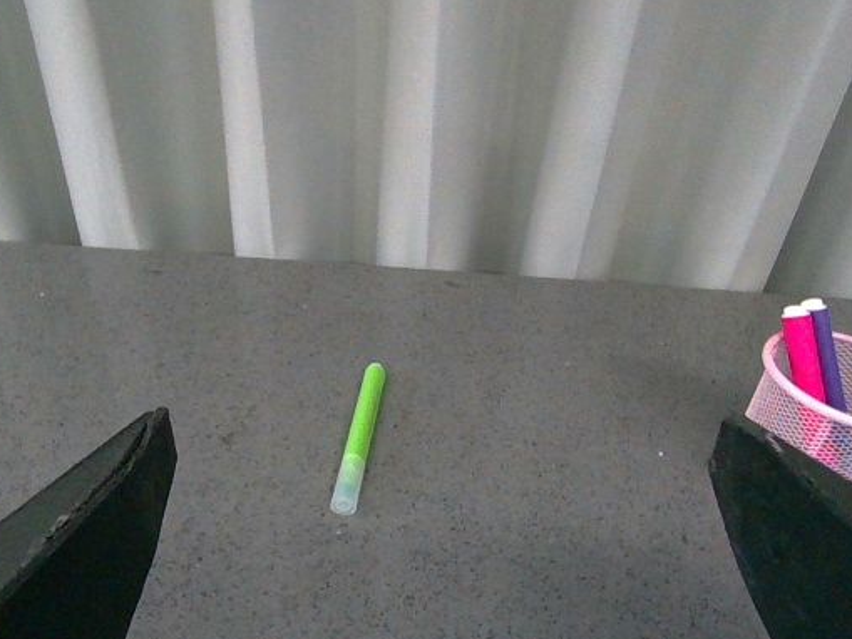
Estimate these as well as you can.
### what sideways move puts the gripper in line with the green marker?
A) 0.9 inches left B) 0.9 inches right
A

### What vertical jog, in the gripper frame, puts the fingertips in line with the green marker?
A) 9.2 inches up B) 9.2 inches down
B

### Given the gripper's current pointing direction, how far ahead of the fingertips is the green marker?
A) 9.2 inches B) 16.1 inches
A

